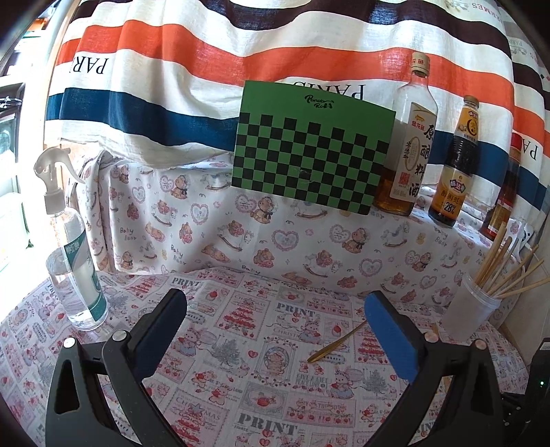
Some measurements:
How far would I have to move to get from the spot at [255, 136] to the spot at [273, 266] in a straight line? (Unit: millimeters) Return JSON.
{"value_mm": 184}
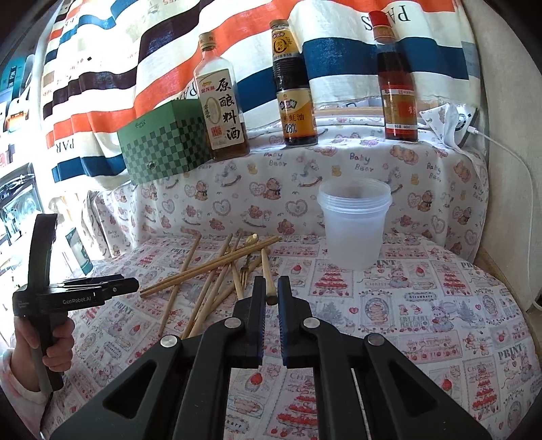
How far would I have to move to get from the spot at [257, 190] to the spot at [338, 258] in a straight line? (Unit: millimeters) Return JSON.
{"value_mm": 172}
